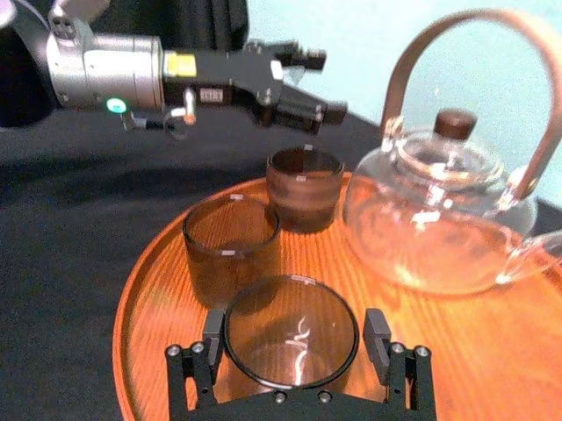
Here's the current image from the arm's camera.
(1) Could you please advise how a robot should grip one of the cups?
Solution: Gently, around its sides
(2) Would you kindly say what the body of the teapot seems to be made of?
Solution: The teapot's body seems to be made of clear glass.
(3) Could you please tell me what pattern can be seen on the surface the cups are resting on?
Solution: Streaky wood-like grain
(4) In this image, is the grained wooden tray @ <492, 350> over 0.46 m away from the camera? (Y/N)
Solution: N
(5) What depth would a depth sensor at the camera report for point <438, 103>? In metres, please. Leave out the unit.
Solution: 0.485
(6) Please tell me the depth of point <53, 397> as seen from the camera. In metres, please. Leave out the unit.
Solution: 0.198
